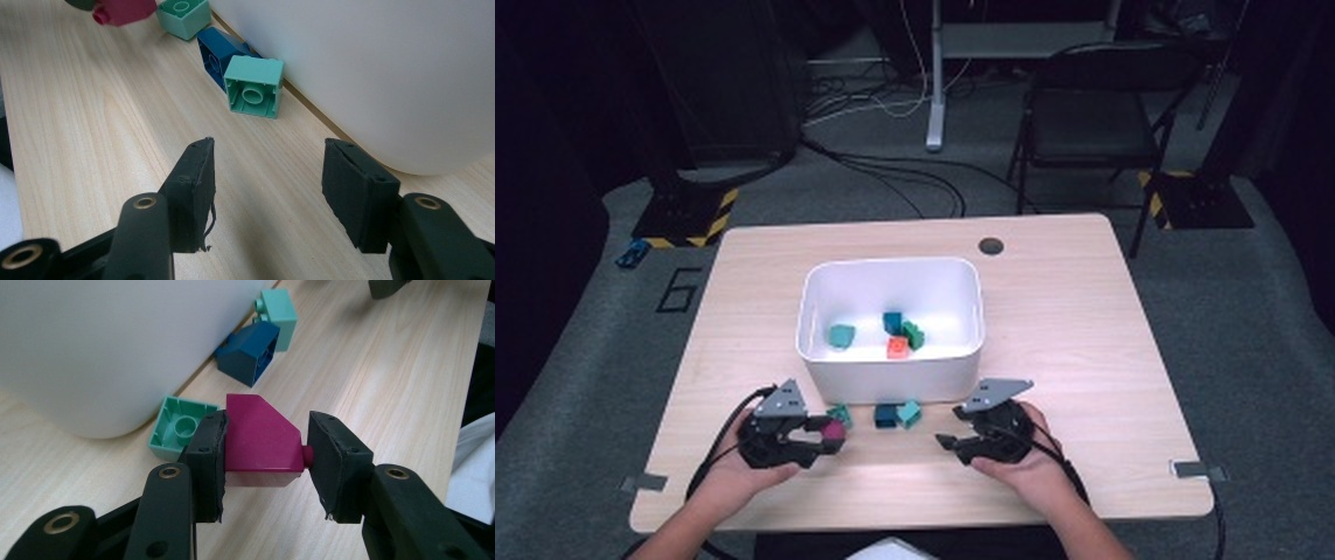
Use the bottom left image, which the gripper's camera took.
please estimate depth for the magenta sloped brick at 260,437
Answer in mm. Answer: 99 mm
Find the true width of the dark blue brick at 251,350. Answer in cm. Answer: 3 cm
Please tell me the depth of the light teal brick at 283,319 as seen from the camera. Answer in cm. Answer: 17 cm
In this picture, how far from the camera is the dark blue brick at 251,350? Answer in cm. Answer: 15 cm
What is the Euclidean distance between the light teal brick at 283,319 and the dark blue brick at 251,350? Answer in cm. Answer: 4 cm
